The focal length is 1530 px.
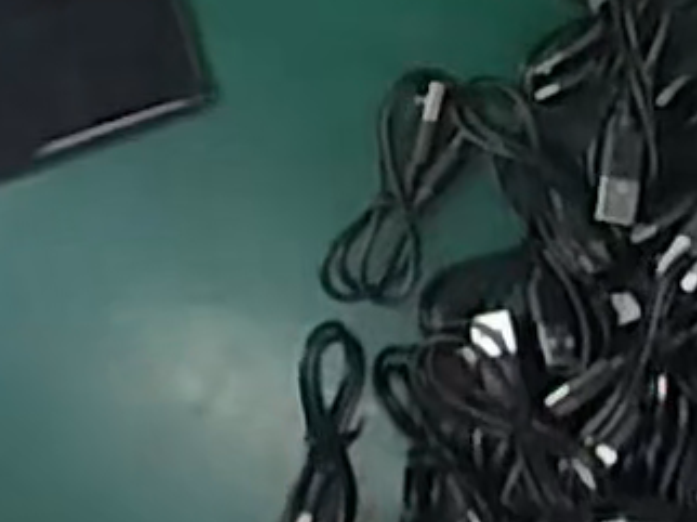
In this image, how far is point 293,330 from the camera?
0.49 meters

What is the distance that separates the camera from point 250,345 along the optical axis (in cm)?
48.9

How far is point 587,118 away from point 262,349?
0.12 metres

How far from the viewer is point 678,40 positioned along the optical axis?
47.0cm

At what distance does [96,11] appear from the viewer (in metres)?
0.48

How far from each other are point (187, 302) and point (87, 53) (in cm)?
8.6

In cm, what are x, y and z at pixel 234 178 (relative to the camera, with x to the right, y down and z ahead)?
(-3.6, -2.6, 48.9)

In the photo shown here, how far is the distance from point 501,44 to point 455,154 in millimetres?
38

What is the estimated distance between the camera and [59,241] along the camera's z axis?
1.619 ft

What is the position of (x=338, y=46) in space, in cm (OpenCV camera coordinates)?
(-0.3, -6.8, 49.0)

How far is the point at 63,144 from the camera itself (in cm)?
49.2

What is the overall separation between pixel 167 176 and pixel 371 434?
4.16 inches

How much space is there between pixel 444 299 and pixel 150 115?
0.11m

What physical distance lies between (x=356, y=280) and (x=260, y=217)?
0.120ft

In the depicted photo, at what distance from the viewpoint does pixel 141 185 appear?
1.616 ft

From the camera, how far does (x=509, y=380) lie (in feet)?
1.52

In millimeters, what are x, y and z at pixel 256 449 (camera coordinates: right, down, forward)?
(-30, 61, 488)

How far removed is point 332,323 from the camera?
19.10 inches
